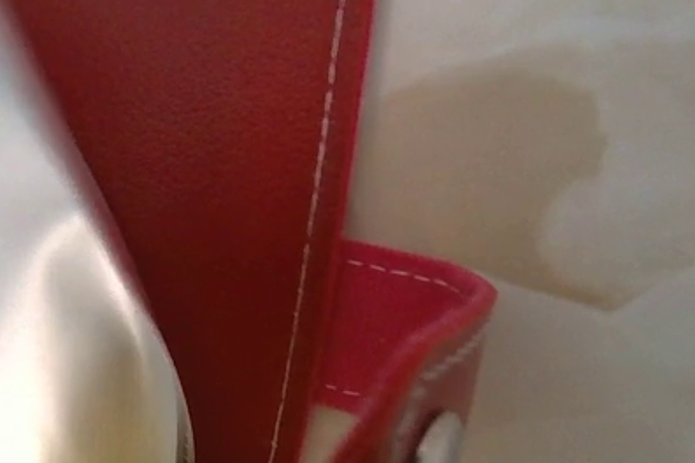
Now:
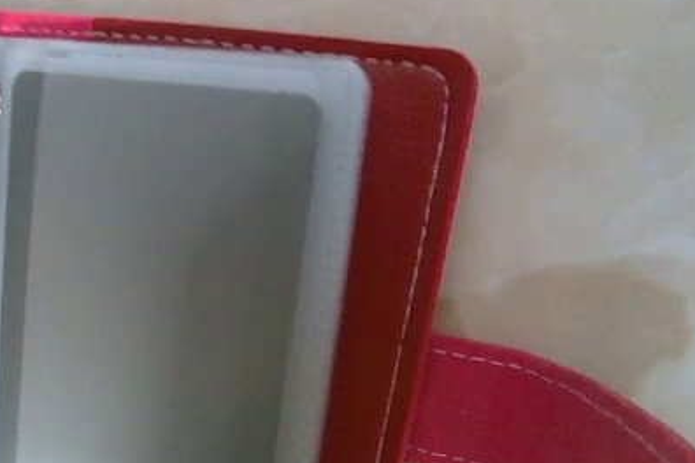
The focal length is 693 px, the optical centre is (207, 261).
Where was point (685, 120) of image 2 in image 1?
out of view
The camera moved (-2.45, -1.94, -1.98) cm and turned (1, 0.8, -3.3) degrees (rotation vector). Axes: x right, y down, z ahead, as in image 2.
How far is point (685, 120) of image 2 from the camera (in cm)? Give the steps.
Match in image 1: out of view, so can't triangulate
Estimated depth ≈ 9.2 cm
